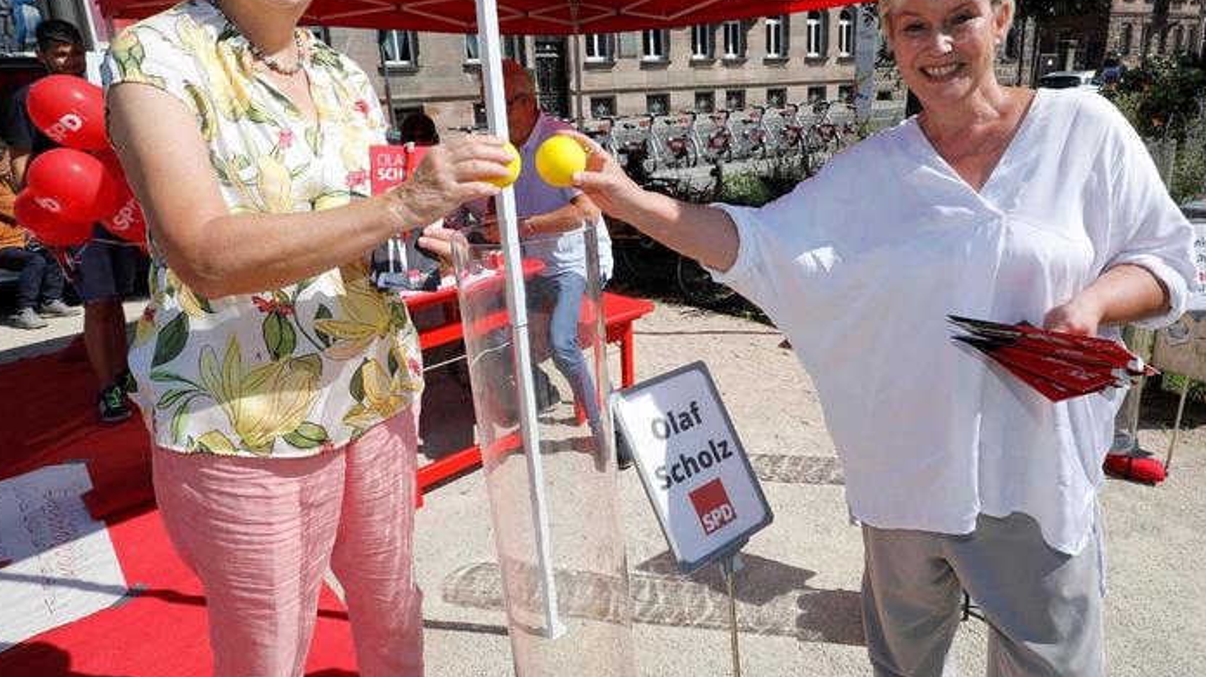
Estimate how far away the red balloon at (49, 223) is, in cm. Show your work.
Opposite edges: (14, 200), (89, 241)
Actual span ≈ 30.2 cm
Span in the image = √((89 - 14)² + (241 - 200)²) = 85 px
Focal length ≈ 730 px
Depth = focal length · actual span / span in the image = 730 · 30.2 / 85 = 259.4 cm
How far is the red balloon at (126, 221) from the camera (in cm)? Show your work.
Opposite edges: (111, 215), (145, 243)
Actual span ≈ 14.5 cm
Span in the image = √((145 - 111)² + (243 - 215)²) = 44 px
Depth = focal length · actual span / span in the image = 730 · 14.5 / 44 = 240.6 cm
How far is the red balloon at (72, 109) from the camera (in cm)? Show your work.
Opposite edges: (27, 112), (105, 112)
Actual span ≈ 25.3 cm
Span in the image = 105 - 27 = 78 px
Depth = focal length · actual span / span in the image = 730 · 25.3 / 78 = 236.8 cm
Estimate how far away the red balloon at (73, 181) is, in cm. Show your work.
Opposite edges: (27, 188), (118, 188)
Actual span ≈ 28.4 cm
Span in the image = 118 - 27 = 91 px
Depth = focal length · actual span / span in the image = 730 · 28.4 / 91 = 227.8 cm
